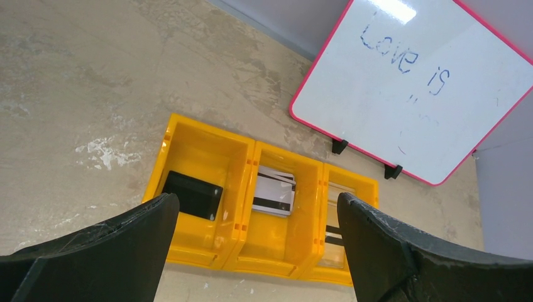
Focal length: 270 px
fingertip distance (the yellow bin @ (276, 248)):
12.5 in.
